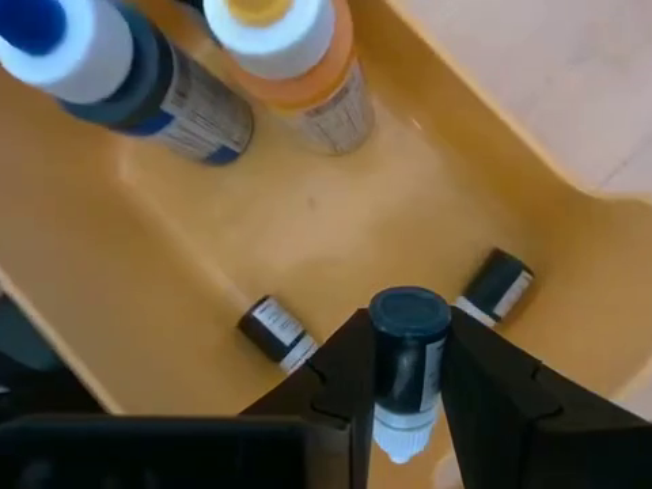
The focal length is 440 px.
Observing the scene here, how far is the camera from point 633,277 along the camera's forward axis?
11.5 cm

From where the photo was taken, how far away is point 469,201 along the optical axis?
181mm

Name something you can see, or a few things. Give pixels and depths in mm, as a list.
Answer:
- dark bottle (405, 356): 86 mm
- yellow bin (592, 272): 137 mm

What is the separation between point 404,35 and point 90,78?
0.091 m

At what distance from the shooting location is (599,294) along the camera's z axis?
0.128 metres

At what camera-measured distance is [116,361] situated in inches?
5.28

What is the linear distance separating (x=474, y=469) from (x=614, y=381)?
57mm

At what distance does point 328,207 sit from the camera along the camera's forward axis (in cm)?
19.1

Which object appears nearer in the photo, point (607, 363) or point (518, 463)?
point (518, 463)

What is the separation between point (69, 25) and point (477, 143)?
5.10 inches

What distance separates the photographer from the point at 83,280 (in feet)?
0.485

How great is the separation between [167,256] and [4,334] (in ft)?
0.239

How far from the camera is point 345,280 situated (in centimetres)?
18.9

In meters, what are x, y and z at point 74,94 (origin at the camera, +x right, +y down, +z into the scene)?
(-0.062, -0.037, 0.111)

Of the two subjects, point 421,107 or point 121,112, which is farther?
point 421,107

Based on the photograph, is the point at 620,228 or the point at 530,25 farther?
the point at 530,25

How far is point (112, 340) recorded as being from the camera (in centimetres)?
13.9

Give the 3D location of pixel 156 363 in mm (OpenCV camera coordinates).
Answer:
(-55, 39, 146)
